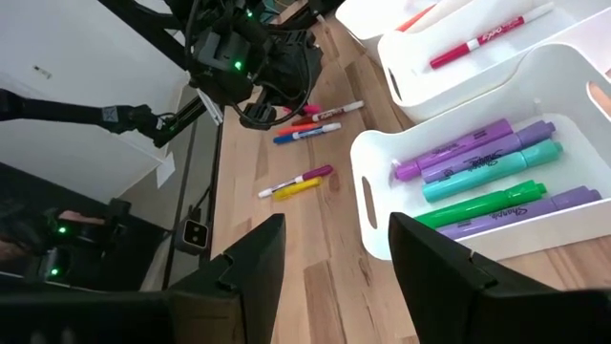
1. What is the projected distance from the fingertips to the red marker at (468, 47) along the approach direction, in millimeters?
310 mm.
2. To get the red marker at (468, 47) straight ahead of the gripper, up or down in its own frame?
Up.
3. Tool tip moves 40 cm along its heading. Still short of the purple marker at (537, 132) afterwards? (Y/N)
N.
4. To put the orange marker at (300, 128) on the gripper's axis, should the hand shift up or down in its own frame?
Down.
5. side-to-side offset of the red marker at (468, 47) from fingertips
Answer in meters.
Right: 0.180 m.
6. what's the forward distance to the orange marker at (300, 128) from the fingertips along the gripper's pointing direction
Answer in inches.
16.2 in.
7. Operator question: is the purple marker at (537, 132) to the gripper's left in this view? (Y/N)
N.
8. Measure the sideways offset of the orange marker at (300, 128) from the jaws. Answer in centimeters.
Left: 3.0 cm.
